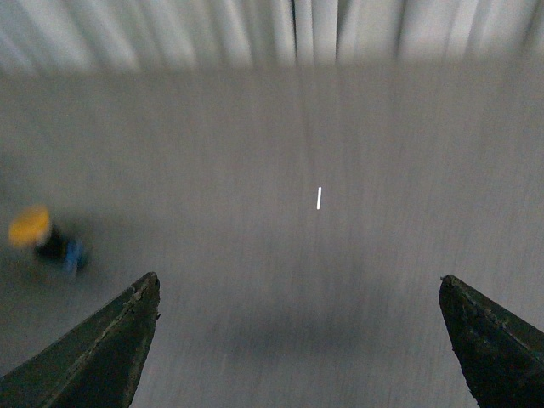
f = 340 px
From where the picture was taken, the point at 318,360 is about 10in away.
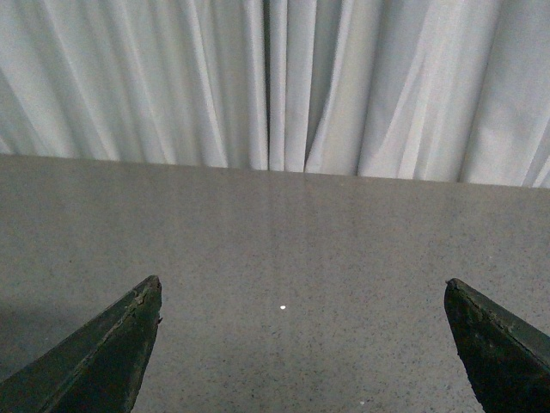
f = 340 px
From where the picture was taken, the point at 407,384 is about 12in away.
